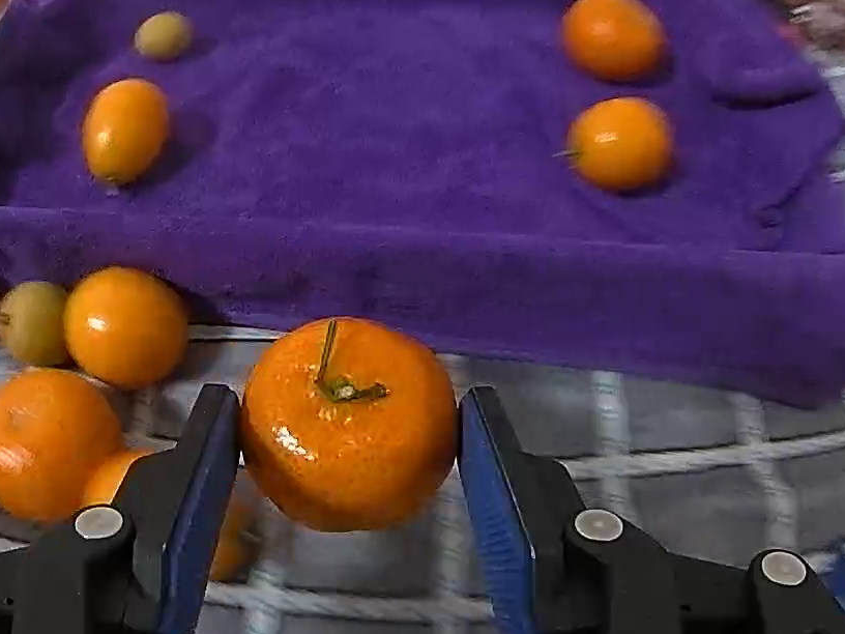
**Question:** For my lab report, what is the width of the large orange at (350, 412), in mm?
**Answer:** 36 millimeters.

